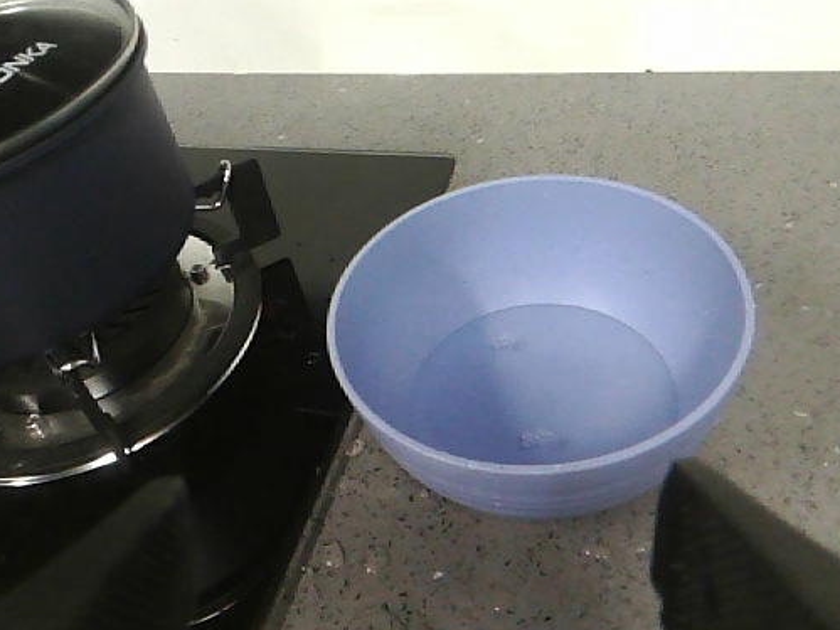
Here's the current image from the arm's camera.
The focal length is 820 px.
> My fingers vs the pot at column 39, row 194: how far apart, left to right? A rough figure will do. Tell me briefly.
Around 131 millimeters to the left.
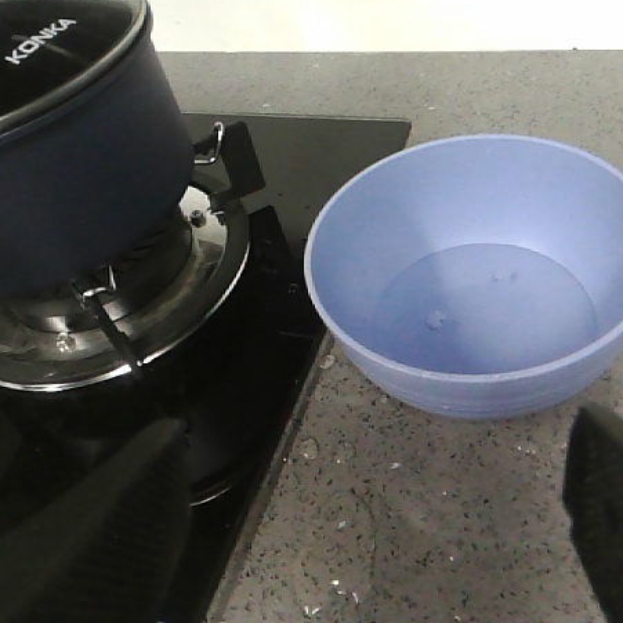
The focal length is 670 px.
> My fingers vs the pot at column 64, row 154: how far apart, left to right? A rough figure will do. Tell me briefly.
Around 127 millimeters to the left.
